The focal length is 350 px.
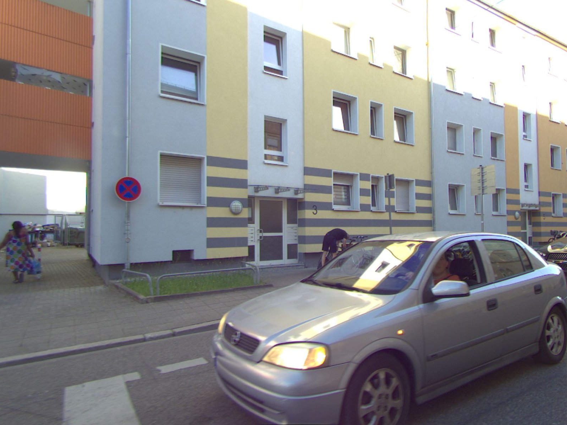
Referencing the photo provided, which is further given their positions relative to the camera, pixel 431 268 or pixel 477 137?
pixel 477 137

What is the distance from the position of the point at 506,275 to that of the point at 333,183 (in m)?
9.80

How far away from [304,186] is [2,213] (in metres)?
28.3

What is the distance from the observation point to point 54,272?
10.9 metres

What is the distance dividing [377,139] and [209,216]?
740cm

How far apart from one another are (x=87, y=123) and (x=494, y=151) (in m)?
18.9

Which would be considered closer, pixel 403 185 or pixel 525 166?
pixel 403 185

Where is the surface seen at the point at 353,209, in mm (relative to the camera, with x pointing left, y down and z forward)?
(-2585, -112, 12756)

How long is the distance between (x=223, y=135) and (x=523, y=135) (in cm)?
1816

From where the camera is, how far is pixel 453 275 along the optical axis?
160 inches

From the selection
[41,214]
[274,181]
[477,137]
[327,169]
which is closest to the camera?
[274,181]

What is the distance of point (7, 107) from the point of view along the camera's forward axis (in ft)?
36.6

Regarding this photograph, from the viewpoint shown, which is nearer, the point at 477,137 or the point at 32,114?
the point at 32,114

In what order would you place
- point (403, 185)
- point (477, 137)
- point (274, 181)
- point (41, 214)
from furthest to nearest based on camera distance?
point (41, 214)
point (477, 137)
point (403, 185)
point (274, 181)

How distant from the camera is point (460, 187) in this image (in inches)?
641

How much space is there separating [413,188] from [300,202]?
5752 millimetres

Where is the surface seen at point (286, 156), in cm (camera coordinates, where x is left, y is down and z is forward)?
(-10, -176, 1139)

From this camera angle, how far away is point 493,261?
155 inches

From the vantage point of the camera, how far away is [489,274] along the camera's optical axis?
394 centimetres

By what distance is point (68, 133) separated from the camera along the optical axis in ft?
39.9

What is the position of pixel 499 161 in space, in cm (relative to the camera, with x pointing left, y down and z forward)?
(-1128, -256, 1771)

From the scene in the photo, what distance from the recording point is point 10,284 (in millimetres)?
8591

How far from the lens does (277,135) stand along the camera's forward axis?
38.9 ft
